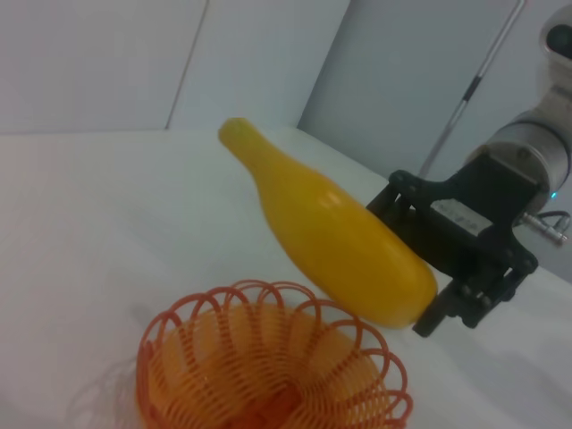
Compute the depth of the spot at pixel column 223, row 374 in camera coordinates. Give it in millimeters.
314
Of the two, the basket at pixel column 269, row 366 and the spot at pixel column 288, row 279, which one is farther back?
spot at pixel column 288, row 279
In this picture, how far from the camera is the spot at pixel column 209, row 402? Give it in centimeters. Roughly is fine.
29
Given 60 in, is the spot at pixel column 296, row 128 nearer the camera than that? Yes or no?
yes
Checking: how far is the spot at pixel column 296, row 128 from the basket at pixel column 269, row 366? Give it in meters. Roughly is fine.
0.73
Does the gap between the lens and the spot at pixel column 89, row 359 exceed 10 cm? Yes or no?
yes
